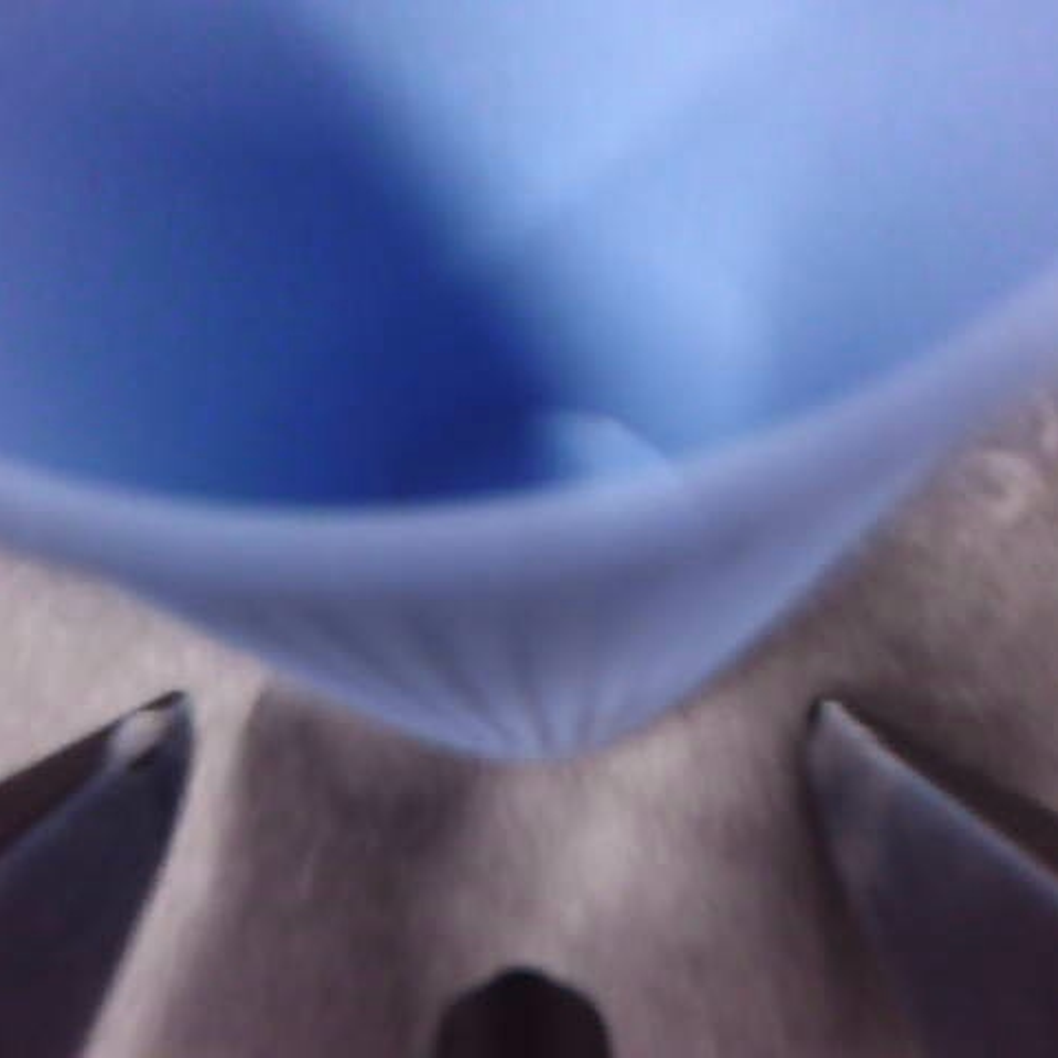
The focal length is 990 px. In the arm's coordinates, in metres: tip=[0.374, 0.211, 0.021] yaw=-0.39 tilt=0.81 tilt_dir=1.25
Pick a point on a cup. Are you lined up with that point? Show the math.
Cup: at (490, 331)
Where the gripper would land, going straight down: (506, 717)
Error right in the image ≈ -0.002 m
Error up in the image ≈ 0.047 m
Image right, in the arm's axes = (cos(yaw), sin(yaw)) = (cos(-0.39), sin(-0.39)) = (0.925, -0.380)
Image up, in the arm's axes = (-sin(yaw), cos(yaw)) = (0.380, 0.925)
Move = error right · image right + error up · image up = -0.002 · (0.925, -0.380) + 0.047 · (0.380, 0.925) = (0.016, 0.044) m
New position = tip + move = (0.374, 0.211) + (0.016, 0.044) = (0.390, 0.255) m
Length of the move = √(0.016² + 0.044²) = 0.047 m
Lined up (within 0.02 m)? 0.047 ≥ 0.02, so no
